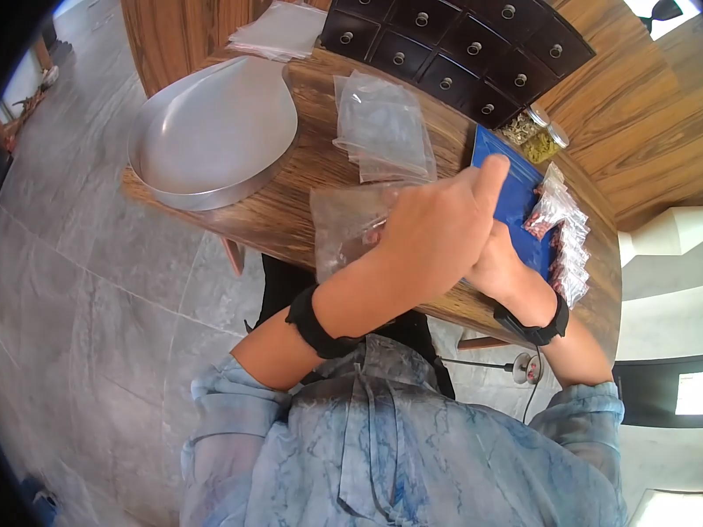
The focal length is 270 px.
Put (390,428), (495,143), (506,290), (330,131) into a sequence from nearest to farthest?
(390,428) < (506,290) < (330,131) < (495,143)

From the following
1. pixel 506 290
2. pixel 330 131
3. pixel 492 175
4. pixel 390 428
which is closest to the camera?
pixel 492 175

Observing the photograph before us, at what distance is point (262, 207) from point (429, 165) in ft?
0.803

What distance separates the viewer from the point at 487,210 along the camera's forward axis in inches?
6.35

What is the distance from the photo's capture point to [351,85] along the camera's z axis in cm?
36.8

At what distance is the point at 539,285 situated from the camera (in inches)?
9.47

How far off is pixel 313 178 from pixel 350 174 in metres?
0.051

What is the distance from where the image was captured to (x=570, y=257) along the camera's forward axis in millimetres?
373

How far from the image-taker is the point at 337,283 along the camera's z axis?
207 mm

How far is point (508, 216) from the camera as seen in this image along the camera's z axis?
45.7 centimetres

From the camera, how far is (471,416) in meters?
0.231

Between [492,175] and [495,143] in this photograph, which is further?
[495,143]

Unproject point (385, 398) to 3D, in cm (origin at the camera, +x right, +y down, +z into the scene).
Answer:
(3.2, 13.6, 24.7)

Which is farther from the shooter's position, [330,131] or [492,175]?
[330,131]

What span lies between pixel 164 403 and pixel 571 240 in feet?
4.442

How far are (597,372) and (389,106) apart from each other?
1.647ft

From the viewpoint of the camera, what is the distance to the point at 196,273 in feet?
3.109

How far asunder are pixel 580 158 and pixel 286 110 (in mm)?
908

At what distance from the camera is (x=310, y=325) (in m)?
0.210

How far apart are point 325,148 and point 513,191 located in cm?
35.8

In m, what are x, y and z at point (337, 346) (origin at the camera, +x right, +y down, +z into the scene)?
(-0.012, 0.067, 0.213)

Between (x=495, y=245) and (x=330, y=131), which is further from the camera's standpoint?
(x=330, y=131)

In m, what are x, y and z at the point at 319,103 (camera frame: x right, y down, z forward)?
(-0.055, -0.246, 0.364)
